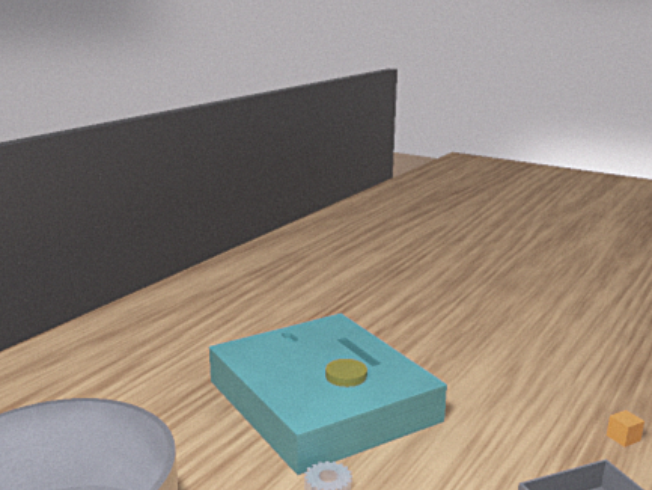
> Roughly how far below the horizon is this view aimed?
19 degrees
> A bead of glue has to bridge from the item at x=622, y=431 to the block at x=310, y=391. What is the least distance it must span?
12.7 centimetres
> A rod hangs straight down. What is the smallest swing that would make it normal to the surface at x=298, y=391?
0 degrees
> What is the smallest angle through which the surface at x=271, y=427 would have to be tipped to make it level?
90 degrees
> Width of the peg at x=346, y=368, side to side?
3.4 centimetres
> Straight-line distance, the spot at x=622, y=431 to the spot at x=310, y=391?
24.2 centimetres
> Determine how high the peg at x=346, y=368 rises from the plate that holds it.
0.7 centimetres
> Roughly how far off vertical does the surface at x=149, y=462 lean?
4 degrees
